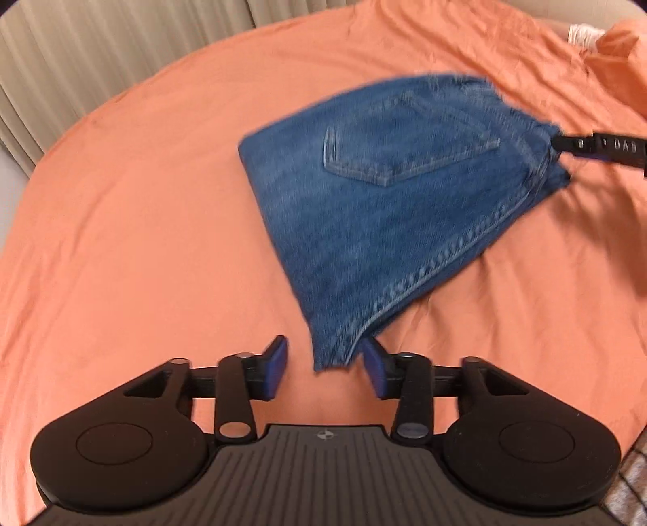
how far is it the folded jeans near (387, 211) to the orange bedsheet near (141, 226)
Approx. 26.9 cm

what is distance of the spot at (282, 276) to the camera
Approx. 24.1 cm

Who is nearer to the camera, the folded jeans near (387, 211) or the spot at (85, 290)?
The folded jeans near (387, 211)

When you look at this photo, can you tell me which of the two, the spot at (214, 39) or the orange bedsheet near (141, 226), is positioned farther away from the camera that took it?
The spot at (214, 39)

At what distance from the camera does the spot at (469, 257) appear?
Approx. 21.1 cm

